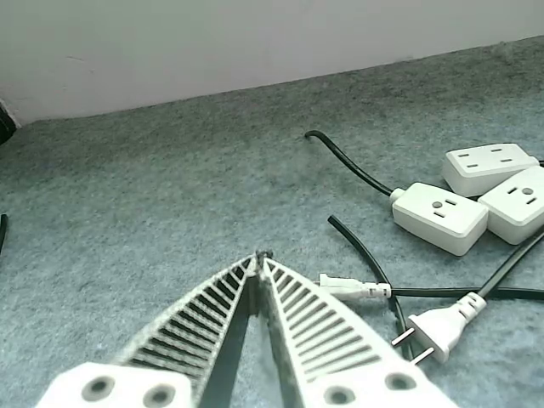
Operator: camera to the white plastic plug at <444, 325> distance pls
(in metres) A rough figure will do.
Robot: 0.19 metres
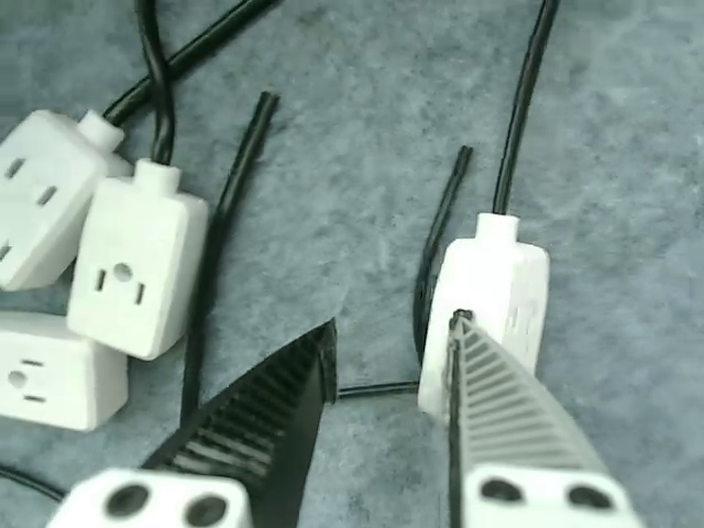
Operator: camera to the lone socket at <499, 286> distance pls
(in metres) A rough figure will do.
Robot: 0.12 metres
